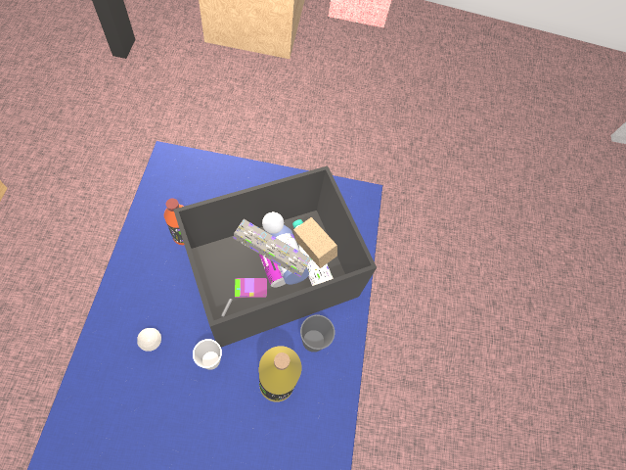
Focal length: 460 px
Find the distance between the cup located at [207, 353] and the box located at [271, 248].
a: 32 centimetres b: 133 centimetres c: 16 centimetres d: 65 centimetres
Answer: a
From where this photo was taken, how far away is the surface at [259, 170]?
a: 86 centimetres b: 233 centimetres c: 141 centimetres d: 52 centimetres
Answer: c
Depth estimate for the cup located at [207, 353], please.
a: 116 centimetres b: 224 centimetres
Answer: a
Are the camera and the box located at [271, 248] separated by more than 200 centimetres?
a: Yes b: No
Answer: b
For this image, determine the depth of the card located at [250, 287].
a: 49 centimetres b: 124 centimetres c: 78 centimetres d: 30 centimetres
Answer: b
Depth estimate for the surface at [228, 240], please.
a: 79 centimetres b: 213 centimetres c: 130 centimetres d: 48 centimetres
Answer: c
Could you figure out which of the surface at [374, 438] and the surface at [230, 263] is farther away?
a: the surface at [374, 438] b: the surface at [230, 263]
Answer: a
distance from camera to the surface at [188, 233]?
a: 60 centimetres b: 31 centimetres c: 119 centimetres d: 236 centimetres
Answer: c
